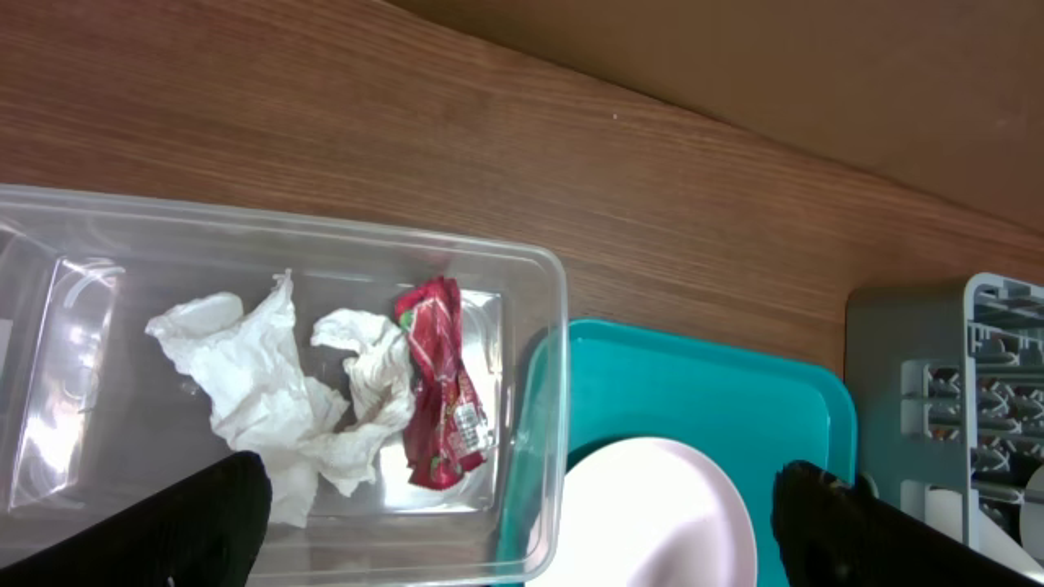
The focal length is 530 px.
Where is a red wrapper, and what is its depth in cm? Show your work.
Position in the image: (444, 434)
Opposite edges: (435, 279), (449, 486)
Span in the image = sqrt((449 - 435)^2 + (486 - 279)^2) = 207 px
Actual span: about 13.3 cm
Distance from the camera = focal length * actual span / span in the image = 530 * 13.3 / 207 = 34.1 cm
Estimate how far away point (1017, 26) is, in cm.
33.1
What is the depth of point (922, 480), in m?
0.410
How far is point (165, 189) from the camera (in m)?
0.358
